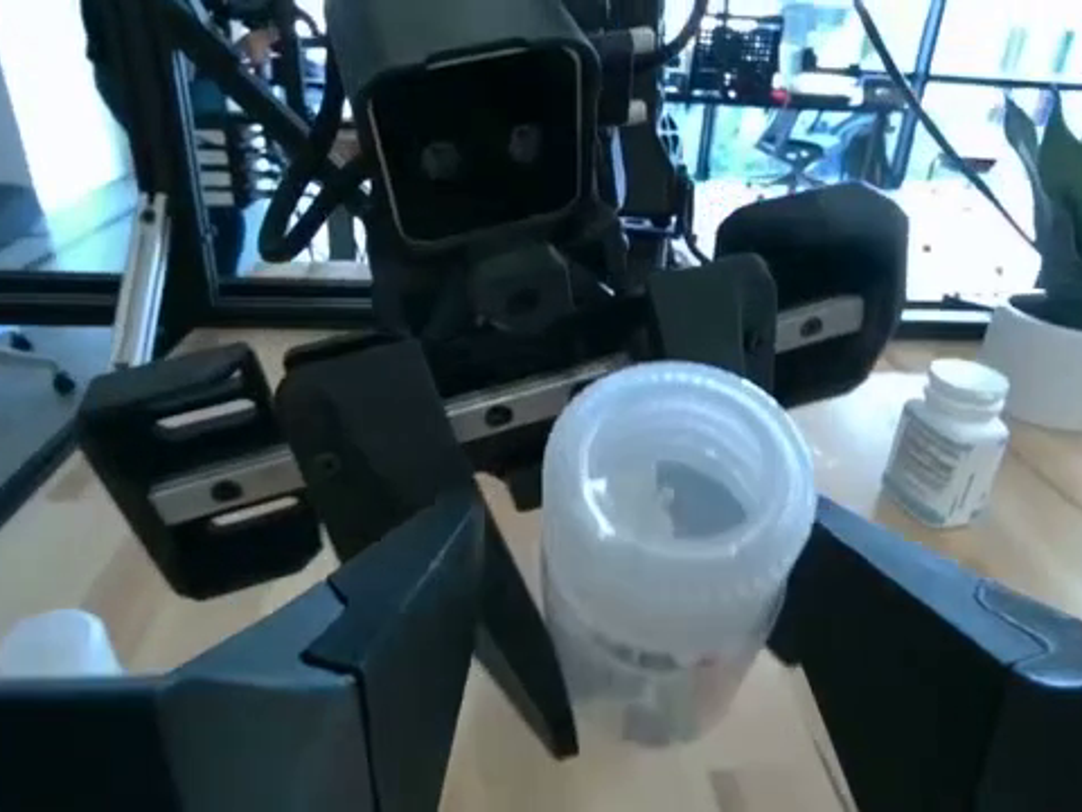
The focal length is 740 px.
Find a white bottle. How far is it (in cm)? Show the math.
Position in the image: (952, 436)
Edges: (925, 521), (975, 364)
Apparent size = sqrt((975 - 925)^2 + (521 - 364)^2) = 165 px
Real size ≈ 9.0 cm
Distance from the camera = focal length * real size / apparent size = 740 * 9.0 / 165 = 40.4 cm
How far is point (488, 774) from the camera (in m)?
0.261
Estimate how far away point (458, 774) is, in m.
0.261
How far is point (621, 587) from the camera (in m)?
0.083
